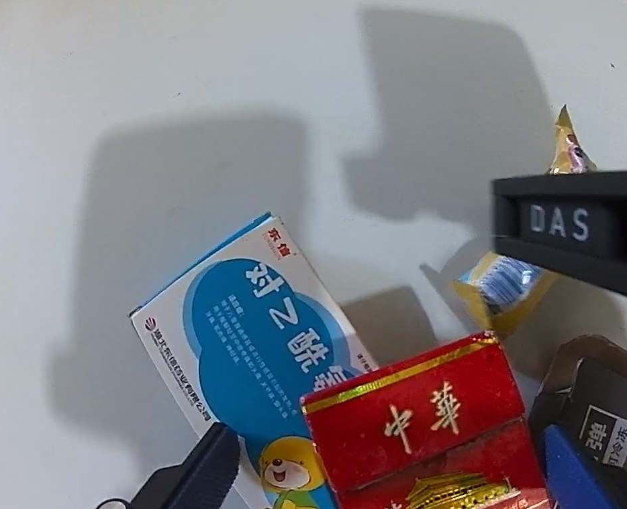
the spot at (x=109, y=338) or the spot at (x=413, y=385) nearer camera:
spot at (x=413, y=385)
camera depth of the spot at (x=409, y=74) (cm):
18.2
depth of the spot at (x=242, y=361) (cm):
12.2
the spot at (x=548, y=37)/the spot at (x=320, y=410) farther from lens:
spot at (x=548, y=37)
